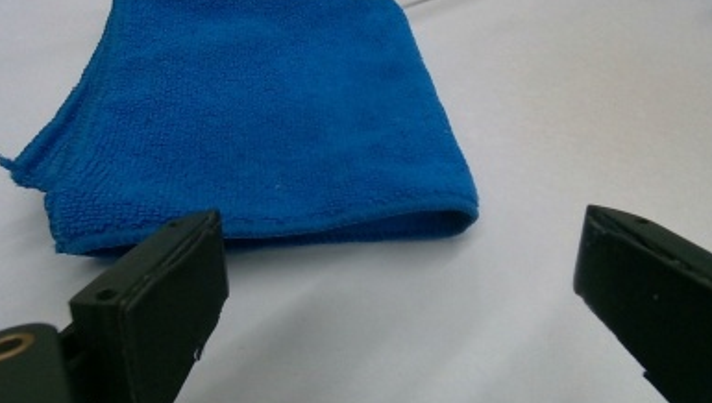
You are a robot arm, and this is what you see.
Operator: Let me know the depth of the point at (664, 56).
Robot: roughly 26.6 centimeters
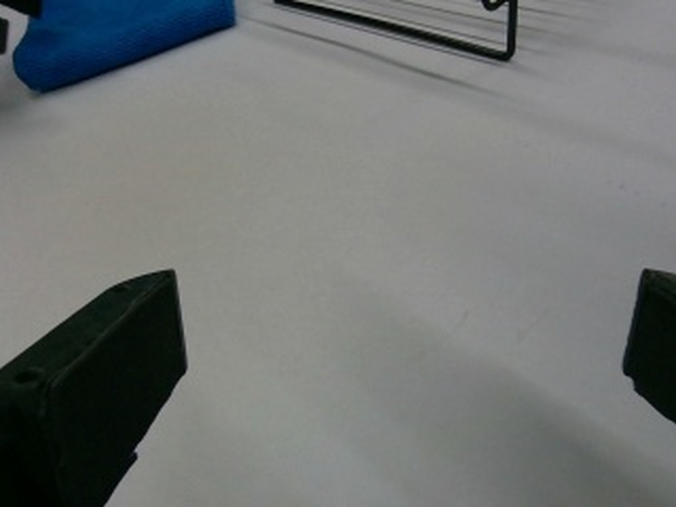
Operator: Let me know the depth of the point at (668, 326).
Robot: roughly 7.6 centimeters
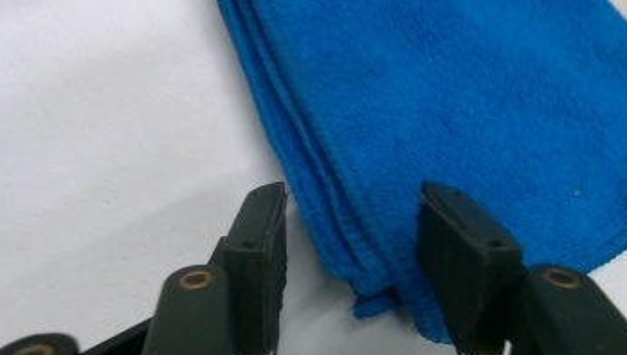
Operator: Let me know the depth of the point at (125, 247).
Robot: roughly 11.3 centimeters
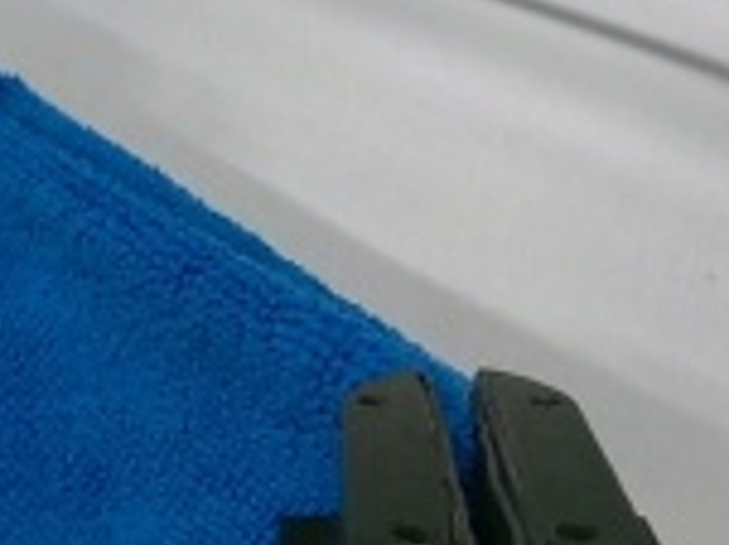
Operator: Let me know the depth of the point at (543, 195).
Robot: roughly 17.7 centimeters
